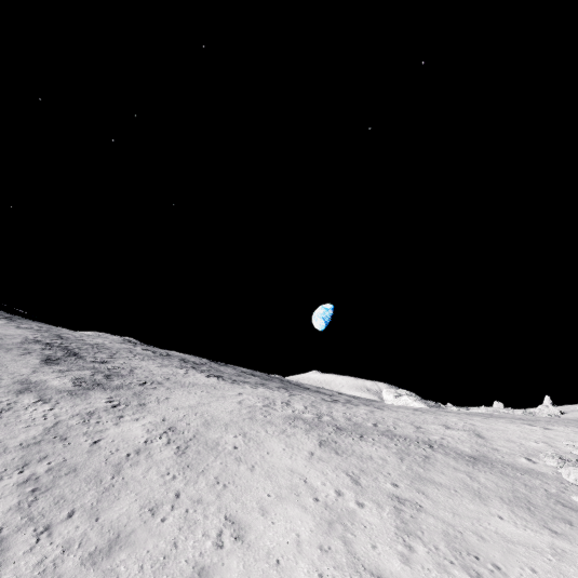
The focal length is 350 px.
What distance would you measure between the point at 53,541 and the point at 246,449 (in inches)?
334

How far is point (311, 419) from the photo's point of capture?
74.7 feet

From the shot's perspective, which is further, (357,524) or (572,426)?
(572,426)

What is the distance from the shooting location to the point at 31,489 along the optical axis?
10.2 meters

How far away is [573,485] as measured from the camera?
1343 cm

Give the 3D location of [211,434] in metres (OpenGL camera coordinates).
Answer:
(-4.02, -7.54, -17.23)

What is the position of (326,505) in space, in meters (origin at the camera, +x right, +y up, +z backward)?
(1.20, -7.15, -11.18)

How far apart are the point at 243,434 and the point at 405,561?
10.6 metres

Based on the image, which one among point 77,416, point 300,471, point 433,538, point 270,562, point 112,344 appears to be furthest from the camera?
point 112,344

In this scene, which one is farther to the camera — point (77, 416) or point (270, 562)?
point (77, 416)

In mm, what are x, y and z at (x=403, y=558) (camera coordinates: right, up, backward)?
(2901, -6943, -8791)

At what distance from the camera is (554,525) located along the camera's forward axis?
10605 mm

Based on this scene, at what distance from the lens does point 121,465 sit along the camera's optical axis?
1262cm

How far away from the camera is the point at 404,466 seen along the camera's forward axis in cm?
1490

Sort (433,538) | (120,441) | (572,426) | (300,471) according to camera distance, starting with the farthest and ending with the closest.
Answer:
(572,426)
(120,441)
(300,471)
(433,538)

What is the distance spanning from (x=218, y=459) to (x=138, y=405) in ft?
30.9

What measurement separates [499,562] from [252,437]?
37.5 ft

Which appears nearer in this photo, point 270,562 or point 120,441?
point 270,562

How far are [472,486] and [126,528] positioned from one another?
12.1m

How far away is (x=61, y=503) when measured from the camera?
9.72 metres

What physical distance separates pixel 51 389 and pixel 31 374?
15.4 ft

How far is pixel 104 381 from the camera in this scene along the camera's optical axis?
26.4 metres

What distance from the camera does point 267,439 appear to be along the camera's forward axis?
17.4 metres
